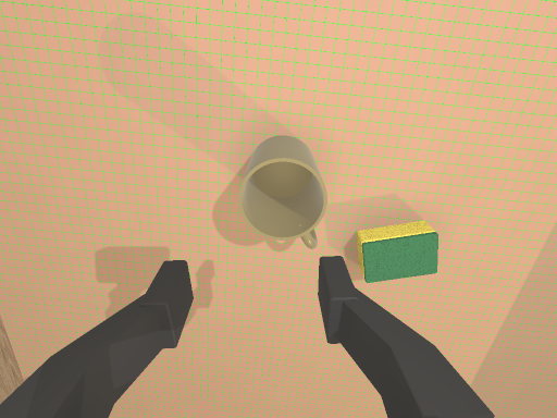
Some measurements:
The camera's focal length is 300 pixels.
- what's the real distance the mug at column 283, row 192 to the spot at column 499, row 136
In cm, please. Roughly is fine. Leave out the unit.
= 25
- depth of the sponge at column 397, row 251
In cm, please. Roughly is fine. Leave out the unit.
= 35
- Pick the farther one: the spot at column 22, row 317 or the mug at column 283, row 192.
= spot at column 22, row 317
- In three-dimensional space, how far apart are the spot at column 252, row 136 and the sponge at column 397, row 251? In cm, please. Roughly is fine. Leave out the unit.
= 21
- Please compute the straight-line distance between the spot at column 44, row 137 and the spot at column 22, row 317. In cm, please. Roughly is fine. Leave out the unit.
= 28
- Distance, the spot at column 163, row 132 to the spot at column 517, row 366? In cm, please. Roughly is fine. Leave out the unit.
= 62
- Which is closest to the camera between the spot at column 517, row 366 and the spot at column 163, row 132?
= spot at column 163, row 132
